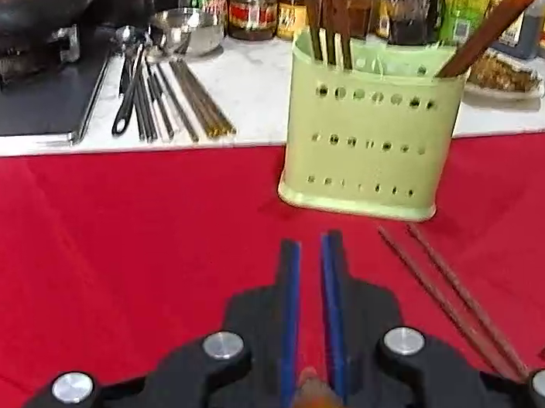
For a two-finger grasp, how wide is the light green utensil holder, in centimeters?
Close to 13.3 centimeters.
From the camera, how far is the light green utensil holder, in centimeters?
It's roughly 37.6 centimeters from the lens.
